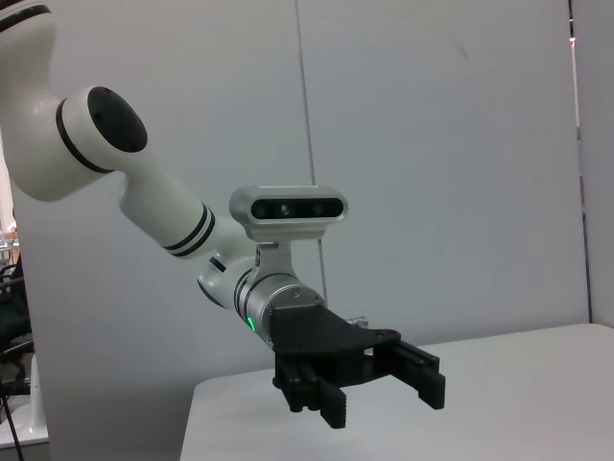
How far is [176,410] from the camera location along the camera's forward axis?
846 millimetres

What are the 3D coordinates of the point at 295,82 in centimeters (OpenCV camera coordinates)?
(-2.5, -21.0, 81.8)

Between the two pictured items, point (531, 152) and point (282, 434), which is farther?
point (531, 152)

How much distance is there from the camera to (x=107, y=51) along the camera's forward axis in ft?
2.596

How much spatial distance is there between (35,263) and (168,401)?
0.878ft

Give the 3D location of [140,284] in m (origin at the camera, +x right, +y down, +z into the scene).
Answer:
(-0.243, 0.074, 0.821)

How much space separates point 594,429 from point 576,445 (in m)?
0.037

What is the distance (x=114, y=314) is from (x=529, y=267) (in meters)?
0.607

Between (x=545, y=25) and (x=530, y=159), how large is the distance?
0.622 ft

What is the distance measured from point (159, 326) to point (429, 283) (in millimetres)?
398

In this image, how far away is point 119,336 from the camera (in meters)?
0.827

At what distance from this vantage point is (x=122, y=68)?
2.609 ft

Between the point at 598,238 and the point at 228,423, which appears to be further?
the point at 598,238

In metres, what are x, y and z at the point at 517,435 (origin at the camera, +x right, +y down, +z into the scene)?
(0.204, 0.203, 0.586)

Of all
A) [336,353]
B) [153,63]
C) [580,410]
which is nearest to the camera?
[336,353]

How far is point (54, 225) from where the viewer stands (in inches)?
31.58

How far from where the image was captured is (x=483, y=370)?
0.760 m

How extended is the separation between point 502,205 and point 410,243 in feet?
0.481

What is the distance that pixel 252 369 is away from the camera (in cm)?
84.7

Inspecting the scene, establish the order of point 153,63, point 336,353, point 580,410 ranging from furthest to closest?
point 153,63 → point 580,410 → point 336,353

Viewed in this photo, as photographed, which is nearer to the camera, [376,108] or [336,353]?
[336,353]

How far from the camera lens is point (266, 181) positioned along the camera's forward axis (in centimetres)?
83.1

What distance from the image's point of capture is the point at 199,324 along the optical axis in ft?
2.737
